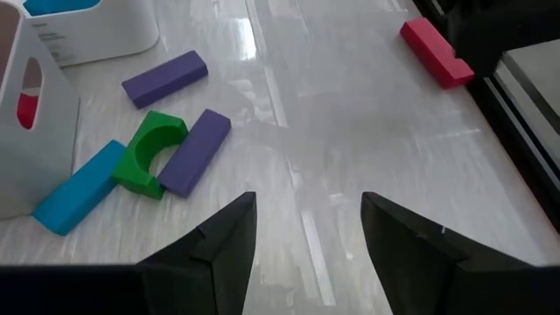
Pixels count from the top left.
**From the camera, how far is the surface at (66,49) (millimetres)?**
269 millimetres or so.

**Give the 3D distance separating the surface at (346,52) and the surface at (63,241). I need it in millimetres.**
Just about 309 millimetres.

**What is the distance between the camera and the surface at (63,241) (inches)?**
It's about 8 inches away.

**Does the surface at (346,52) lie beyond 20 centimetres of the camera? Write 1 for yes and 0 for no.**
1

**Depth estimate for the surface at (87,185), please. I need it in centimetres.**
Estimated at 21 centimetres.

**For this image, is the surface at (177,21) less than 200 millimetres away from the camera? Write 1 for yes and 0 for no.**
0

